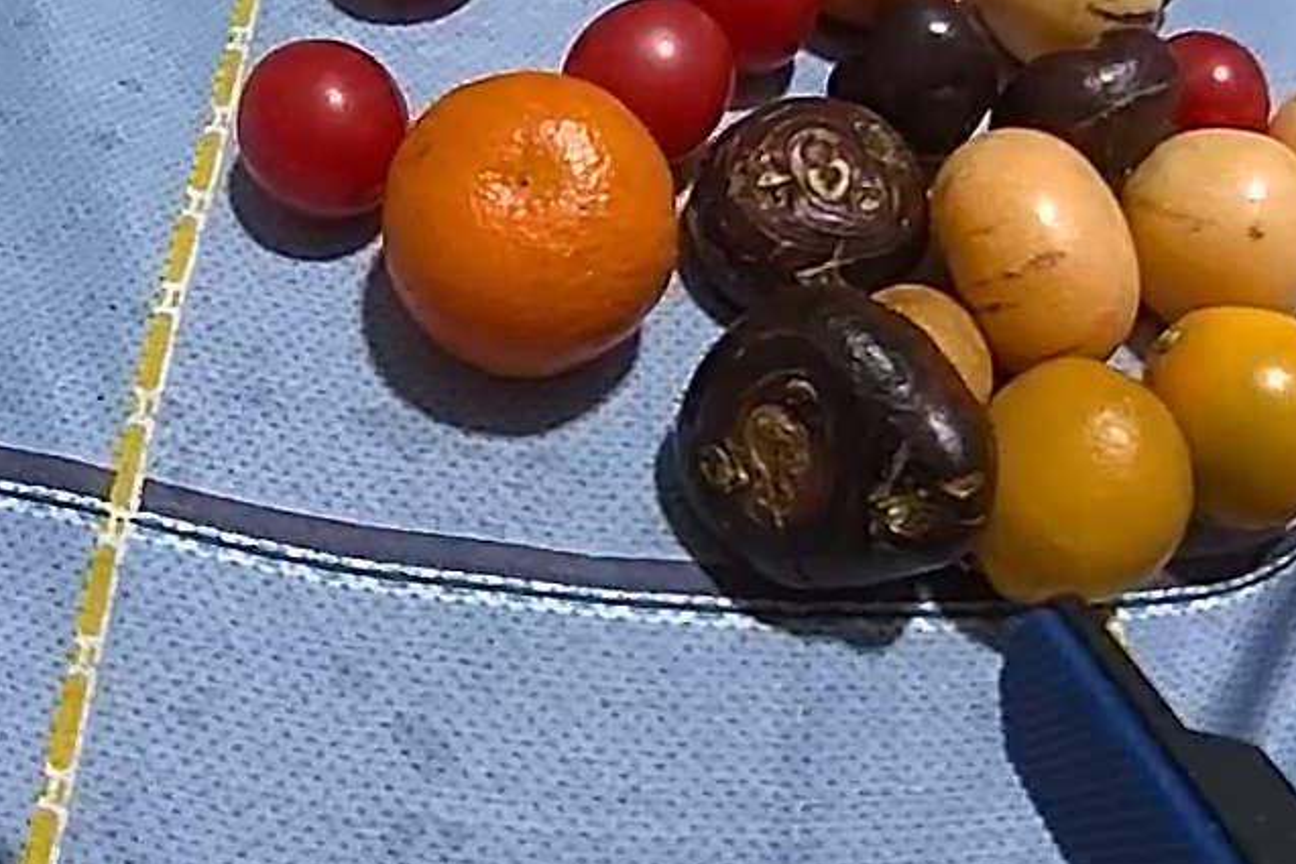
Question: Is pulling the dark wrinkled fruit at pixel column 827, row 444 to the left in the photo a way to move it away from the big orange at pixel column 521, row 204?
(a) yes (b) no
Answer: b

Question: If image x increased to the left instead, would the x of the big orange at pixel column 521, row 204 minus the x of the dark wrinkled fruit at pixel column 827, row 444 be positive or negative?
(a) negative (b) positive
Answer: b

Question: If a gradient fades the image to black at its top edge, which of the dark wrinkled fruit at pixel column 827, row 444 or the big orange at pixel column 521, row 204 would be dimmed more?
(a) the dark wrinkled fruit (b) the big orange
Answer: b

